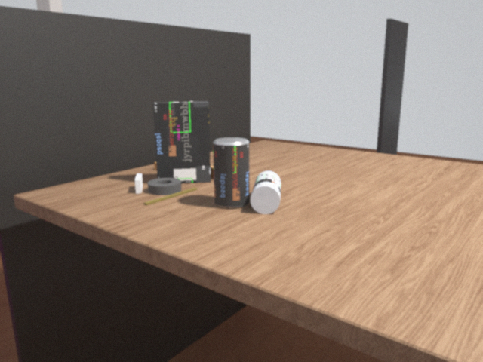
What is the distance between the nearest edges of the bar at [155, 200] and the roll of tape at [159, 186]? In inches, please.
0.3
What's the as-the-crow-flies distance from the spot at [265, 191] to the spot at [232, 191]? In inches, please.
2.5
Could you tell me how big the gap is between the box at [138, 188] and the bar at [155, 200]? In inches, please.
2.5
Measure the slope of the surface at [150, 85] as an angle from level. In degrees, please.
90
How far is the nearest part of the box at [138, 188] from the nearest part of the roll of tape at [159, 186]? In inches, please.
0.5
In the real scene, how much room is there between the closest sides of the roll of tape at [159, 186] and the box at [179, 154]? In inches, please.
0.6
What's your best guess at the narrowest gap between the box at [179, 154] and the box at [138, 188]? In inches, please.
1.3
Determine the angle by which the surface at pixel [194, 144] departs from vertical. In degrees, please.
0
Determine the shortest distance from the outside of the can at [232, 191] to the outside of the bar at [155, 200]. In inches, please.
3.5
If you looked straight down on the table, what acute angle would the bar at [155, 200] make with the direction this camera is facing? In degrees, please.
38
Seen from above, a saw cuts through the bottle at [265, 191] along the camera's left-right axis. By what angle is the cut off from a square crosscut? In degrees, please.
6
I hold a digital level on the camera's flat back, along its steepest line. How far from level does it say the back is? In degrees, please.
75
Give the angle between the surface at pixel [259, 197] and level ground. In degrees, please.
90
